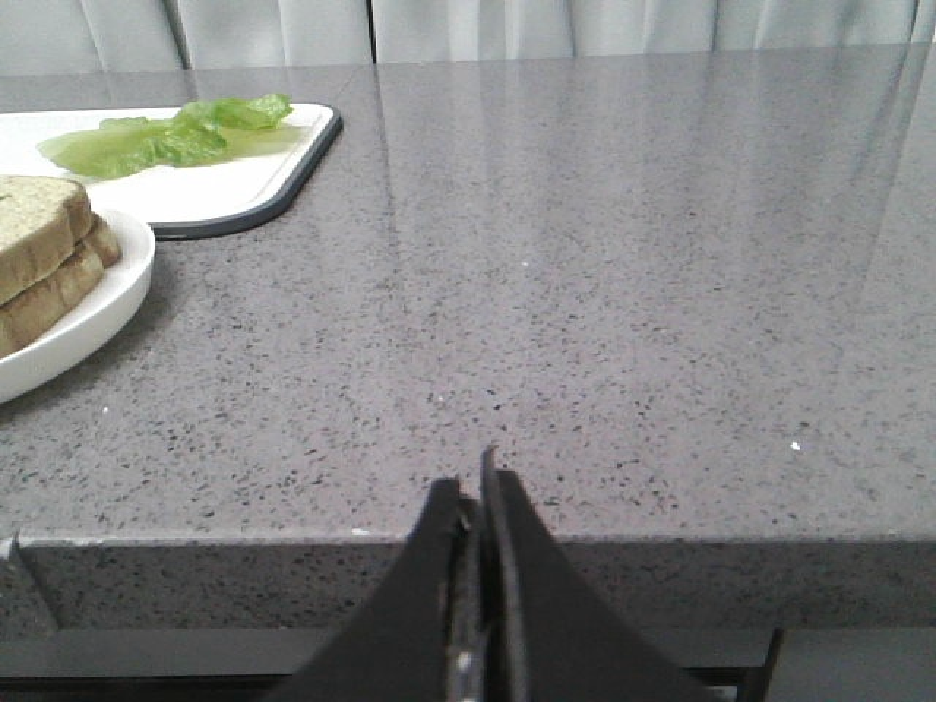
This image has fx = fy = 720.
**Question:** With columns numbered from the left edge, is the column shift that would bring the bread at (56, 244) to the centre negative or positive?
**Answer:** positive

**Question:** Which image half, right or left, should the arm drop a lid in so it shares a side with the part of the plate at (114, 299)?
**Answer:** left

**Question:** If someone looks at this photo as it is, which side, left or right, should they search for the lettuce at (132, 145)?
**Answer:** left

